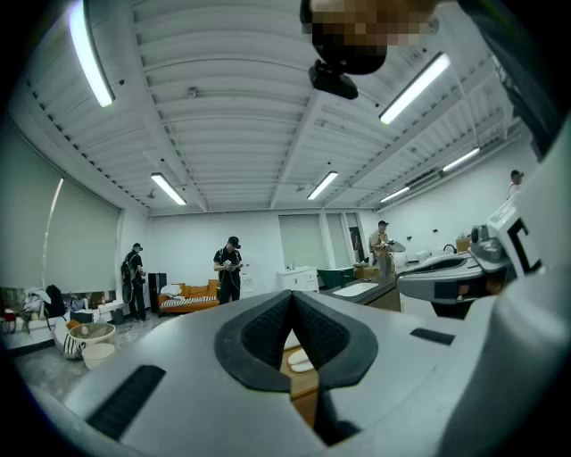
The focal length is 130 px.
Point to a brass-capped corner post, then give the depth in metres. I can't tell, because I don't see any brass-capped corner post.
